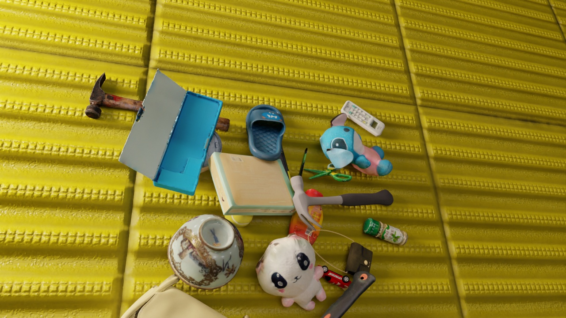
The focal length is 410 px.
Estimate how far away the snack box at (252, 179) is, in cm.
92.0
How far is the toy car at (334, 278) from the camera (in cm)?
92.8
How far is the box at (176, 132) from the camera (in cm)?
89.1
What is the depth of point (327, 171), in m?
1.035
